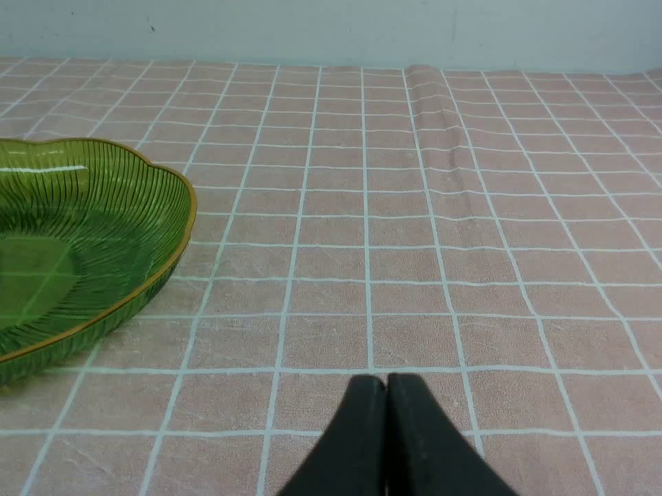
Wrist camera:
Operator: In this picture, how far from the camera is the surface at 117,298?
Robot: about 364mm
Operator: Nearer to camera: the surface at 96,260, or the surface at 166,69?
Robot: the surface at 96,260
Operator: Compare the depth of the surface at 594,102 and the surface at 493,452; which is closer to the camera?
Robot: the surface at 493,452
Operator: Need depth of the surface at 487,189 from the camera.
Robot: about 482mm
